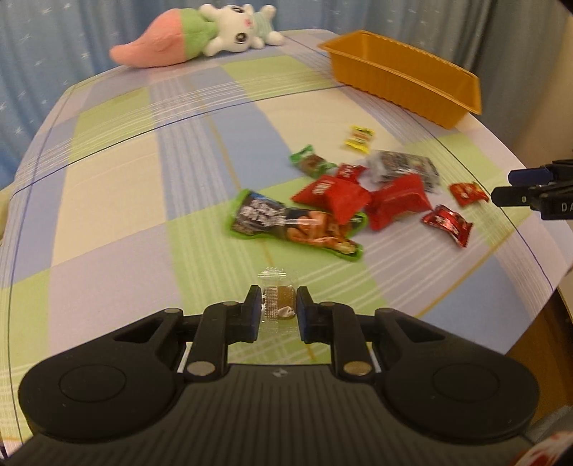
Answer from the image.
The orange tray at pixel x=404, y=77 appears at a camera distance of 30 cm.
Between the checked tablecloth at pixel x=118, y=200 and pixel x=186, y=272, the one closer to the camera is pixel x=186, y=272.
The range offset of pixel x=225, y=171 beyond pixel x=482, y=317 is 10 cm.
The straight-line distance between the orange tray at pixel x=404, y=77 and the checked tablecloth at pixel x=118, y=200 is 40 cm.
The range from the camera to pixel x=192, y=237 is 23 cm.
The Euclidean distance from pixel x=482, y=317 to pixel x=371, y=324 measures 18 cm.
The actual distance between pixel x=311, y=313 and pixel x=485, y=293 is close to 21 cm.
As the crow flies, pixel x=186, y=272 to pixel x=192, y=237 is 3 cm.
